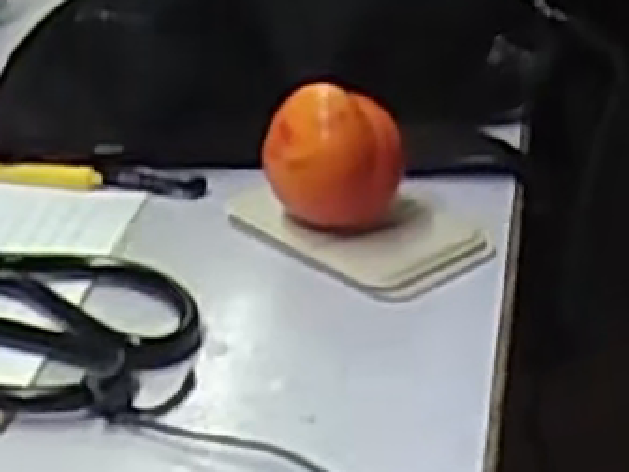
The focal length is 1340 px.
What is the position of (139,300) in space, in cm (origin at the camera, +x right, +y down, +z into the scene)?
(-6.9, 2.5, 52.5)

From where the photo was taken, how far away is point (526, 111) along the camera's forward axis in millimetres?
678

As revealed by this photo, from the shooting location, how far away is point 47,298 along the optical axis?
1.706ft

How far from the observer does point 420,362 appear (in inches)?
19.57

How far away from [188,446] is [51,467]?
0.046 m

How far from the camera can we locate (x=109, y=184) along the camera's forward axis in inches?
24.29

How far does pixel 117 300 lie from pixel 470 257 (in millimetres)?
145

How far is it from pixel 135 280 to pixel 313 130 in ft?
0.304

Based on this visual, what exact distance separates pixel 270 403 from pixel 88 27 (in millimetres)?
245

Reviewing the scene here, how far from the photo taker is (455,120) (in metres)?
0.647

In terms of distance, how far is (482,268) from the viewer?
0.548 metres

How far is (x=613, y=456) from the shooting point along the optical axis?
201.1cm

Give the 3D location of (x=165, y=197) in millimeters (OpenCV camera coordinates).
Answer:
(-68, -18, 612)

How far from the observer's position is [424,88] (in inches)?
25.41

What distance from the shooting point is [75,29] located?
0.635 m

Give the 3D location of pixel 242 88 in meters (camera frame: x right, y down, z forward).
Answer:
(-0.033, -0.068, 0.617)

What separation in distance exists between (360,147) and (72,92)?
155mm

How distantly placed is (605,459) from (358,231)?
5.055 feet
